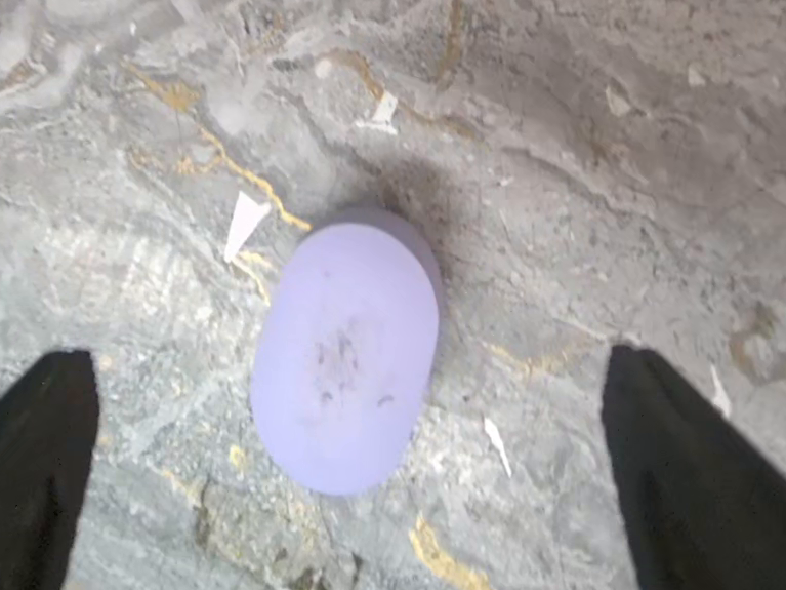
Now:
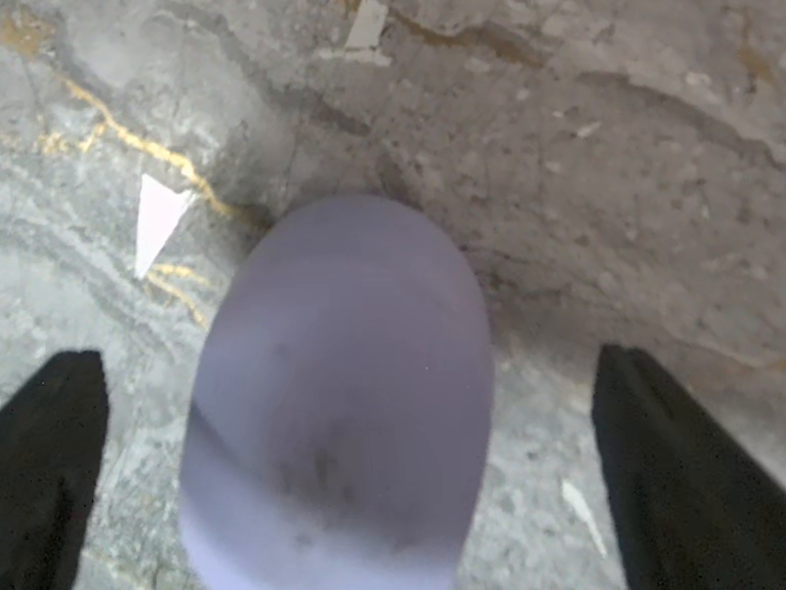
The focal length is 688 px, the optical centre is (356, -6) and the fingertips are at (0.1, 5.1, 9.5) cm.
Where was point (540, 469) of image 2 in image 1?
[471, 408]
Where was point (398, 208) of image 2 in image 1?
[396, 220]
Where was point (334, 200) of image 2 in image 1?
[356, 215]
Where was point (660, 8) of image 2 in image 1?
[547, 113]
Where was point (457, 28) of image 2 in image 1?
[436, 115]
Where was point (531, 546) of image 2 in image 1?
[463, 467]
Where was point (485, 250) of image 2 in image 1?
[445, 253]
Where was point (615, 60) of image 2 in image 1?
[522, 141]
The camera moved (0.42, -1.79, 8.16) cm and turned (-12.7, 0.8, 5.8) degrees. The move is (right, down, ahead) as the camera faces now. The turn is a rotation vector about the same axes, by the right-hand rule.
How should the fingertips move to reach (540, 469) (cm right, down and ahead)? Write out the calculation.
Match in image 1: (471, 408)
Lens distortion: small
Corrected for the turn = (471, 408) rotated by (12.7, -0.8, -5.8) degrees = (481, 210)
Disparity in y = 210 - 469 = -259 px
Pixels from centre = 210 - (-6) = 216 px
Depth = (focal length · move down - pixels from centre · move ahead) / disparity = (688 · (-1.79) - 216 · 8.16) / (-259) = (-1231.52 - 1762.56) / (-259) = -2994.08 / (-259) = 11.6 cm
Right of the camera ≈ 3.1 cm
Down from the camera ≈ 7.5 cm
Offset = (right, down, depth) - fingertips = (3.1, 7.5, 11.6) - (0.1, 5.1, 9.5) = (3.0, 2.4, 2.1) cm
Is that point where the fingertips would close? no
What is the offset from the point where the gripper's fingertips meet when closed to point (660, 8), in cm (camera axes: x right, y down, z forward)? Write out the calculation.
Match in image 1: (547, 113)
Lens distortion: small
Corrected for the turn = (547, 113) rotated by (12.7, -0.8, -5.8) degrees = (538, -60)
Disparity in x = 538 - 660 = -122 px
Pixels from centre = 538 - 356 = 182 px
Depth = (focal length · move right - pixels from centre · move ahead) / disparity = (688 · 0.42 - 182 · 8.16) / (-122) = (288.96 - 1485.12) / (-122) = -1196.16 / (-122) = 9.8 cm
Right of the camera = (x - centre x) · depth / focal length = (660 - 356) · 9.8 / 688 = 4.3 cm
Down from the camera = (y - centre y) · depth / focal length = (8 - (-6)) · 9.8 / 688 = 0.2 cm
Offset = (right, down, depth) - fingertips = (4.3, 0.2, 9.8) - (0.1, 5.1, 9.5) = (4.2, -4.9, 0.3) cm
Is that point where the fingertips would close? no
